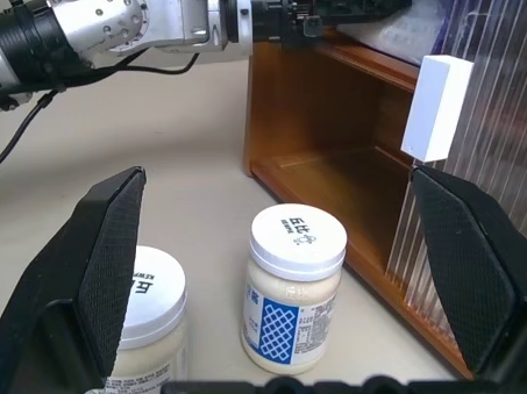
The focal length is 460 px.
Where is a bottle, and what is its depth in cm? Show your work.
Pixel: (298, 242)
Endpoints: (246, 284), (335, 294)
Span in pixels = sqrt((335 - 246)**2 + (294 - 284)**2) = 90 px
True span ~ 5.0 cm
Depth = focal length * true span / span in pixels = 460 * 5.0 / 90 = 25.6 cm
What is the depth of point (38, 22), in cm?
29.4
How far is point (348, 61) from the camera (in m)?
0.33
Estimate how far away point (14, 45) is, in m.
0.29
